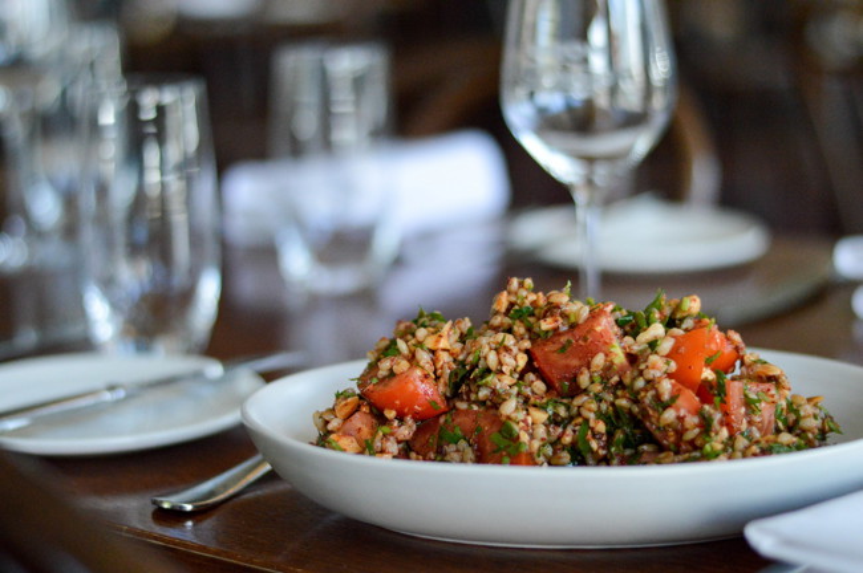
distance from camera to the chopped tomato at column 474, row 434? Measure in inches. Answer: 24 inches
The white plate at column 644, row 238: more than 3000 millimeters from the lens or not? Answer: no
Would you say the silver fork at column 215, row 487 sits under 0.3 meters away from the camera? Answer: no
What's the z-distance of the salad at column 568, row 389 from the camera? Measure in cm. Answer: 62 centimeters
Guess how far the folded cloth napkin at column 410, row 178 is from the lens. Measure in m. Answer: 1.35 meters
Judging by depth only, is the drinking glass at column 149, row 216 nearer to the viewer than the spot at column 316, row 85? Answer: yes
